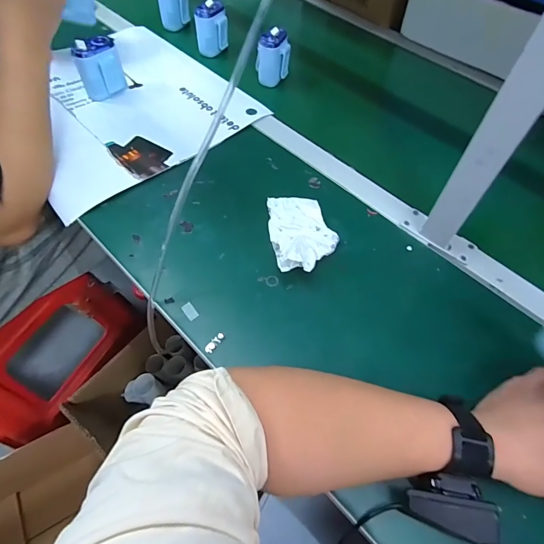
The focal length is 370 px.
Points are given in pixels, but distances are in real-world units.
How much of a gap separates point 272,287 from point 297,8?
917 millimetres

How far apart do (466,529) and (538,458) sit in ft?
0.27

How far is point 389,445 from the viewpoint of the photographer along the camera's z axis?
30.0 cm

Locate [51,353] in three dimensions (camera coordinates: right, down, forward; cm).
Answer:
(-63.4, 22.5, 114.9)

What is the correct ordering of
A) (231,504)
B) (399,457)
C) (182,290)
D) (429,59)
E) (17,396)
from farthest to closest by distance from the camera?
(17,396) → (429,59) → (182,290) → (399,457) → (231,504)

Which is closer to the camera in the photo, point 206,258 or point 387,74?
point 206,258

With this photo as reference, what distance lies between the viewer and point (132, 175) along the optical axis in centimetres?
51.6

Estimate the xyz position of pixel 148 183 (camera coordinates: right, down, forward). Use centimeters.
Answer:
(-17.0, -12.8, 51.3)

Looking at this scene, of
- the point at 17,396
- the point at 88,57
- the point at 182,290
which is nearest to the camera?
the point at 182,290

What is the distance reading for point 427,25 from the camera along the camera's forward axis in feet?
2.30

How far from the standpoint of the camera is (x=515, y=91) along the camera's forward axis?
0.29 metres

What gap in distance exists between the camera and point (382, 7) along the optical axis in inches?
29.74

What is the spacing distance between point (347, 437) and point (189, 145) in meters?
0.45

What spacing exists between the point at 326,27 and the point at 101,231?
818 mm

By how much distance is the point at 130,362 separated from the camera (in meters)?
0.89

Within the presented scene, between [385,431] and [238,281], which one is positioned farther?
[238,281]

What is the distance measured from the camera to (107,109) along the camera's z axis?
597mm

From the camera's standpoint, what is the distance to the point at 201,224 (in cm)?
48.4

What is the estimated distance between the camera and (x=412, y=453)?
300 millimetres

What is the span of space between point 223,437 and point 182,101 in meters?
0.55

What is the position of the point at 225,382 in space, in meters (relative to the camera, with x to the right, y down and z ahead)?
(-0.032, 0.078, 0.282)

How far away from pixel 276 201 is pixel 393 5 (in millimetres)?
628

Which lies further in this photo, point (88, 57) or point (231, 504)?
point (88, 57)
